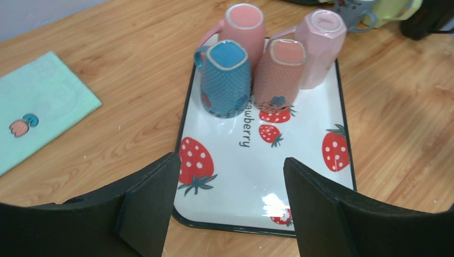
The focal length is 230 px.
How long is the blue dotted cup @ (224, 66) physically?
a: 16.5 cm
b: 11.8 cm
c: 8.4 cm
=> b: 11.8 cm
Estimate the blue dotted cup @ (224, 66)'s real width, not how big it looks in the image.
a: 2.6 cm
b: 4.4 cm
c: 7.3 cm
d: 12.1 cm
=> c: 7.3 cm
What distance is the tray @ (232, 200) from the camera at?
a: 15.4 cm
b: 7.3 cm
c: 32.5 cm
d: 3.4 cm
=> c: 32.5 cm
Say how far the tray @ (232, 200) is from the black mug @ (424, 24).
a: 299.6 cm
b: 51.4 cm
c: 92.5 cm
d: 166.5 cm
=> b: 51.4 cm
